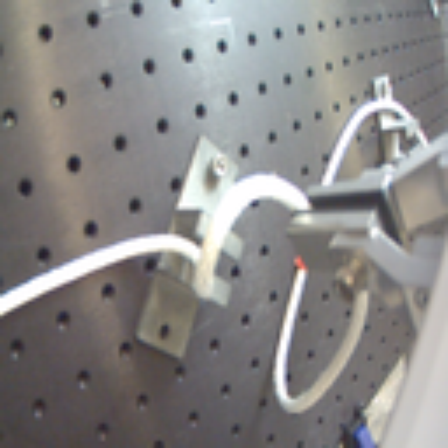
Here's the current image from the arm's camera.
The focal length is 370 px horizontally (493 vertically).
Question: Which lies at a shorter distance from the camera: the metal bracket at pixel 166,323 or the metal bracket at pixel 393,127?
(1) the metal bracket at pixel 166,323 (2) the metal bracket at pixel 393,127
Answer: (1)

